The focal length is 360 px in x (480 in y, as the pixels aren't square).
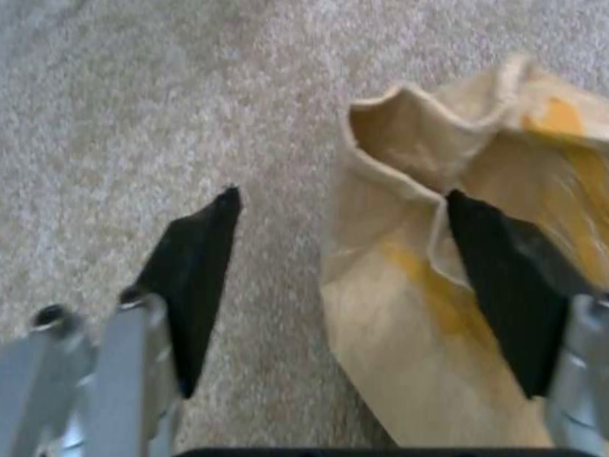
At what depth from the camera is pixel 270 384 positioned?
151mm

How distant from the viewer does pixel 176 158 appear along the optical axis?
0.618 feet

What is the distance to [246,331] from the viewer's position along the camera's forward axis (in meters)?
0.16

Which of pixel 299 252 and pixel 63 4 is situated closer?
pixel 299 252

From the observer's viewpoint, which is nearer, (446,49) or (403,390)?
(403,390)

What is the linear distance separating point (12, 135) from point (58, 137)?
0.03 meters

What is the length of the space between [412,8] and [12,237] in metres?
0.24

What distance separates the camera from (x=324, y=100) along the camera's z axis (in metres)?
0.20

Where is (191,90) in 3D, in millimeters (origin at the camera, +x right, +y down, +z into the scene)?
(-64, -58, 203)

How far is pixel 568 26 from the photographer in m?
0.20

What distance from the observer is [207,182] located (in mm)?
183

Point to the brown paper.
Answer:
(409,347)

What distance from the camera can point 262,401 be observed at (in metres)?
0.15

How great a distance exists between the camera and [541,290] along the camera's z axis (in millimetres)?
83

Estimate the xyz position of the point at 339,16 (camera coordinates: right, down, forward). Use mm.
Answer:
(22, -97, 217)

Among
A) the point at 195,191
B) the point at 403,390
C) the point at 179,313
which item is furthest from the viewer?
the point at 195,191

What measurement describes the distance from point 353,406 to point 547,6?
21.1 cm

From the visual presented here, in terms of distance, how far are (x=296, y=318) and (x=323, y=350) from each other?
1.6 centimetres
